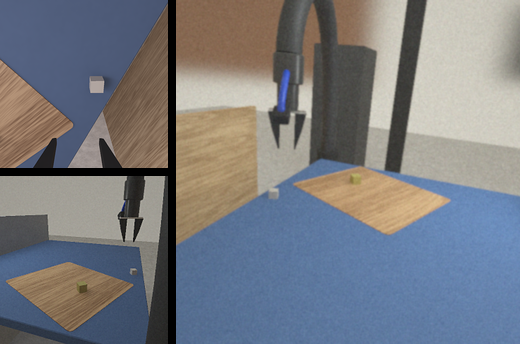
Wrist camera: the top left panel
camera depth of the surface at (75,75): 24.1 cm
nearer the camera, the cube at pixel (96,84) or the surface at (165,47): the cube at pixel (96,84)
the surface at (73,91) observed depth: 25.4 cm
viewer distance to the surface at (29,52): 22.0 cm
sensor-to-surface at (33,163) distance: 33.3 cm
